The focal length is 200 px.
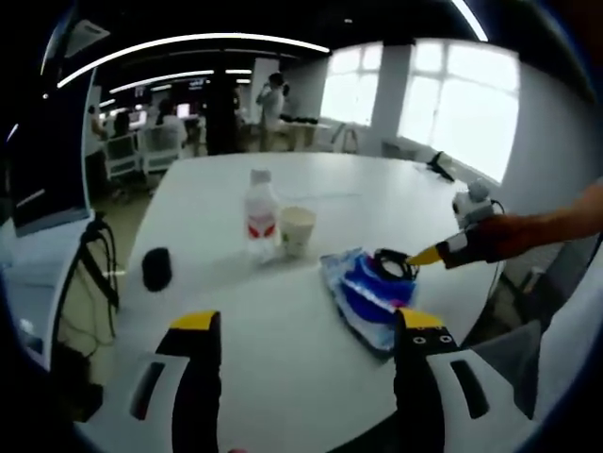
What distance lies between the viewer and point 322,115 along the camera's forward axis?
4.252m

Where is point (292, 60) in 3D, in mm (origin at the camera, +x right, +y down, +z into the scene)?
(-505, -5281, 4815)

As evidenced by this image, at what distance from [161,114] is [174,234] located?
215.2cm

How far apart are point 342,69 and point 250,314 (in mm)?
4694

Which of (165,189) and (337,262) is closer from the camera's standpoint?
(337,262)

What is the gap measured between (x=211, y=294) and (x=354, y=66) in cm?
440.3

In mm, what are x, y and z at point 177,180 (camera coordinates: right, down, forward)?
(-502, -173, 638)

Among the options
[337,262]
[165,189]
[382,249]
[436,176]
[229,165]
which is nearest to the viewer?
[337,262]

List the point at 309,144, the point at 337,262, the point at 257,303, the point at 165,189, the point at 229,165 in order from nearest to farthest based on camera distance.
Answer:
the point at 257,303 → the point at 337,262 → the point at 165,189 → the point at 229,165 → the point at 309,144

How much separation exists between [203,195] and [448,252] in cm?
64.1

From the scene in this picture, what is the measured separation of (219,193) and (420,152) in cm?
274.6

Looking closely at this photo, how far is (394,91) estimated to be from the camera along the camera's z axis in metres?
2.439

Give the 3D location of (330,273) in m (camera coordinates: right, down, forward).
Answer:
(0.039, 0.083, 0.345)

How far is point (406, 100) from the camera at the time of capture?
2.318m

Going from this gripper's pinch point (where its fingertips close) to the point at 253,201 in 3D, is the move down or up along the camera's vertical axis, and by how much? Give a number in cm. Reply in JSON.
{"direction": "up", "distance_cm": 8.8}

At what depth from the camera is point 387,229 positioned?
0.533m

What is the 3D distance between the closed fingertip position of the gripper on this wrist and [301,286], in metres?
0.217

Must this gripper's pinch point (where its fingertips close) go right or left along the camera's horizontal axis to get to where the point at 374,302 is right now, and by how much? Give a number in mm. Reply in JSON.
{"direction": "right", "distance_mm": 108}

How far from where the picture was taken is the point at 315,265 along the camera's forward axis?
0.382 m

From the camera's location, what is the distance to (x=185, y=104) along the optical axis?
2247 mm

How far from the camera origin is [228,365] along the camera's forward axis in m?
0.198

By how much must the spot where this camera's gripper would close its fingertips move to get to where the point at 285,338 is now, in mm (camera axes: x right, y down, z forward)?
(-29, 107, 125)

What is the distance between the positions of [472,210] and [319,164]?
0.807 metres

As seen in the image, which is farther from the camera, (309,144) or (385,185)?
(309,144)

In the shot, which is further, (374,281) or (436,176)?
(436,176)

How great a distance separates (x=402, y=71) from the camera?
2160mm

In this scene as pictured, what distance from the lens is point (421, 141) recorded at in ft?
7.617
